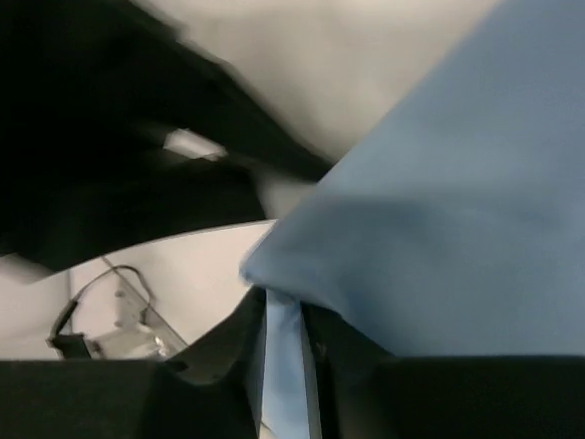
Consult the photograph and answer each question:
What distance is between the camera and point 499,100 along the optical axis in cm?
16.2

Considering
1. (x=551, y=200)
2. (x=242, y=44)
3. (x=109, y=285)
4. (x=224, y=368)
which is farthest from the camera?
(x=109, y=285)

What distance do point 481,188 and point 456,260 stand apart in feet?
0.109

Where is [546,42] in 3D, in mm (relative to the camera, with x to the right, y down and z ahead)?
(98, -68, 153)

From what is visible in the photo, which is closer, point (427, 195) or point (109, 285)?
point (427, 195)

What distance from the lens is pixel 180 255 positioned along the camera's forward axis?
0.499 meters

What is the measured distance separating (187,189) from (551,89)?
14.5 cm

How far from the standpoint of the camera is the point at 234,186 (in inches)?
5.07

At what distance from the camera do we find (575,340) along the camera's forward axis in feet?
0.560

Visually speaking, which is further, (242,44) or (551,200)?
(242,44)

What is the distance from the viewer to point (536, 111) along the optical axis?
159mm

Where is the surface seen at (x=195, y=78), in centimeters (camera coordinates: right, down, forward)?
(-2.6, -3.8, 10.6)

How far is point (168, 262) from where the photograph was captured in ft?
1.716

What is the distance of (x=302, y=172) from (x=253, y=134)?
0.077 ft

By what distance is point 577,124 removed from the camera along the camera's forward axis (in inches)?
6.09

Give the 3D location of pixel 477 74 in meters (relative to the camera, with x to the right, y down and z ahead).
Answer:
(0.075, -0.059, 0.162)

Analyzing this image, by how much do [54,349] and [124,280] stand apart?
172 mm

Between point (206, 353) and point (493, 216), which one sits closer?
point (206, 353)

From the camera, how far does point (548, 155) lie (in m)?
0.160

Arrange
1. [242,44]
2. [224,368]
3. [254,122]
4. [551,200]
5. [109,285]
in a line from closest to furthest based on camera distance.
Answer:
1. [224,368]
2. [254,122]
3. [551,200]
4. [242,44]
5. [109,285]

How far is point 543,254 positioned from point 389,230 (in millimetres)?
67

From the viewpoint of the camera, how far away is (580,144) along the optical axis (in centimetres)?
15.5

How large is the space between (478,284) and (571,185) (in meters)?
0.055
